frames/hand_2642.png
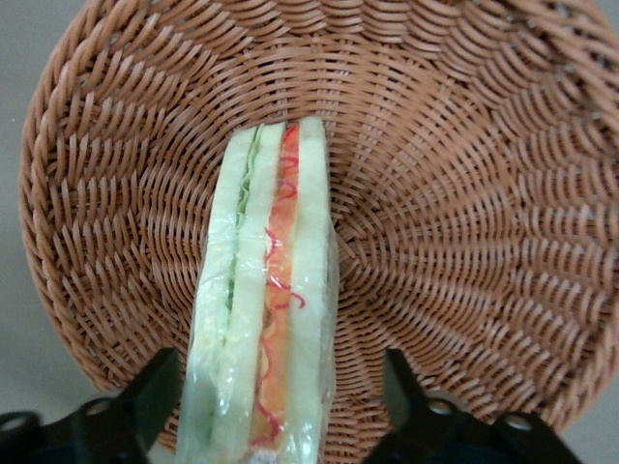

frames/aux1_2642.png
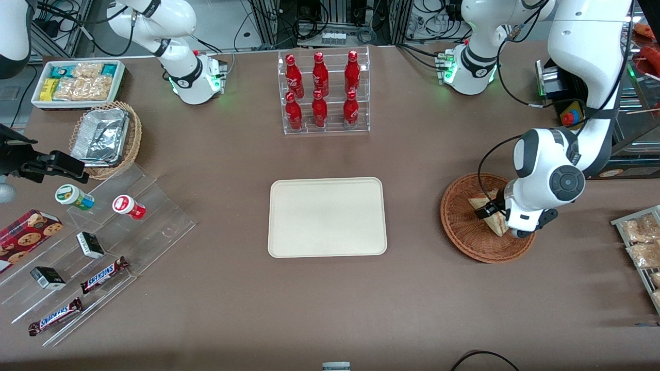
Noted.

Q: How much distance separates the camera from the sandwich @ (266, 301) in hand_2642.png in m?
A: 0.140 metres
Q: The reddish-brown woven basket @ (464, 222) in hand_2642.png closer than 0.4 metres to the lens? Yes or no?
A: yes
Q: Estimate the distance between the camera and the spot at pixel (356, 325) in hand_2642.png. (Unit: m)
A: 0.230 metres
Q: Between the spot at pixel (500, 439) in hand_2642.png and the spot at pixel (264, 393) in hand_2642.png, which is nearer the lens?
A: the spot at pixel (500, 439) in hand_2642.png
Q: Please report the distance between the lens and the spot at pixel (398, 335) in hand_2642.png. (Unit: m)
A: 0.229 metres
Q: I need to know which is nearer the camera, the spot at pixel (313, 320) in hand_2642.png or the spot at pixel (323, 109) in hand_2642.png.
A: the spot at pixel (313, 320) in hand_2642.png
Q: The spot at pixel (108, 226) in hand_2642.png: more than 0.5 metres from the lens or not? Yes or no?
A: no
